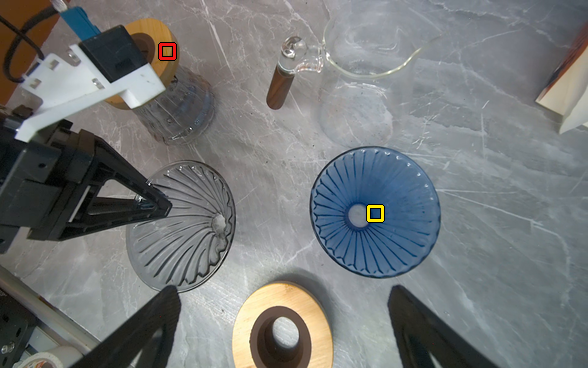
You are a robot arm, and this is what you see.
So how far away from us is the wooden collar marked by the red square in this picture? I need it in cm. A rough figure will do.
21 centimetres.

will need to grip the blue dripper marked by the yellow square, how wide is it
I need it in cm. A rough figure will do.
10 centimetres.

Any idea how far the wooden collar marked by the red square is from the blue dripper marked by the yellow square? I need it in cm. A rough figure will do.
26 centimetres.

